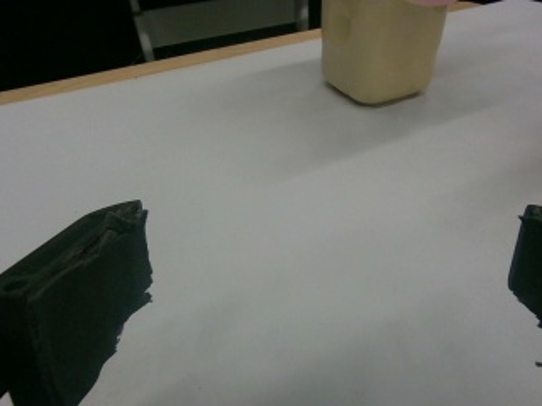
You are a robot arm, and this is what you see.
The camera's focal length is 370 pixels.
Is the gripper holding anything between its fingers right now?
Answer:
No, there's nothing between the fingers.
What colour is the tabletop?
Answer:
The tabletop is white.
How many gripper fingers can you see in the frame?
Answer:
Two fingers
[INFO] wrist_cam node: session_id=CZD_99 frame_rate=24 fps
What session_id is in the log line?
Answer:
It's CZD_99
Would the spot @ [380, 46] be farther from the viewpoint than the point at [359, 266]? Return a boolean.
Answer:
true
